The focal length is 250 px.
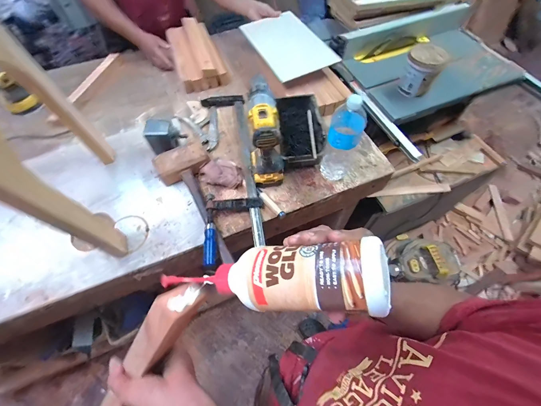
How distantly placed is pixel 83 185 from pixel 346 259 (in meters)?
0.782

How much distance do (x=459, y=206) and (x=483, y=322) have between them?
1518 mm

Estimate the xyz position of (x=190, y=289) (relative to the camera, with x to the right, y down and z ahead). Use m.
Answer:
(-0.097, 0.103, 0.298)

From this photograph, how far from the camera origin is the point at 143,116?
2.858 ft

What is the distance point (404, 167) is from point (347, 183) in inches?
21.29

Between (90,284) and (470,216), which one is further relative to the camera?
(470,216)

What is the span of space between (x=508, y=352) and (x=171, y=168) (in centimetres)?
72.5

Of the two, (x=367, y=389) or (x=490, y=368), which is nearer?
(x=490, y=368)

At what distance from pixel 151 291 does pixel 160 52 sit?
95.6 centimetres

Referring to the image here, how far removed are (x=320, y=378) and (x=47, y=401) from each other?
1472 mm

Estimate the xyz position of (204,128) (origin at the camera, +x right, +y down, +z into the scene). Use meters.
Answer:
(-0.221, -0.251, 0.833)

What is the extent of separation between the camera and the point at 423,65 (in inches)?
29.81

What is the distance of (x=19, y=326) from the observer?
76.6 centimetres

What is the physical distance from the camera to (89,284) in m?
0.589

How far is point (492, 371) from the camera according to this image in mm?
206

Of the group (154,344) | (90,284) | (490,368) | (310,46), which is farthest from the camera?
(310,46)

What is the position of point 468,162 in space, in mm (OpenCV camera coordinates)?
(853, -176, 1068)

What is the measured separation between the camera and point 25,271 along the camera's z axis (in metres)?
0.622

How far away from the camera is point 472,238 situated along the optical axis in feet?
4.930

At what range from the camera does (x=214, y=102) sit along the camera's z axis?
89.5cm

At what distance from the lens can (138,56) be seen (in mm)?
1030

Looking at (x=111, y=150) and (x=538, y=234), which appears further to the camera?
(x=538, y=234)

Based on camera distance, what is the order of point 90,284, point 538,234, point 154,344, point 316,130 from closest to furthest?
point 154,344 < point 90,284 < point 316,130 < point 538,234
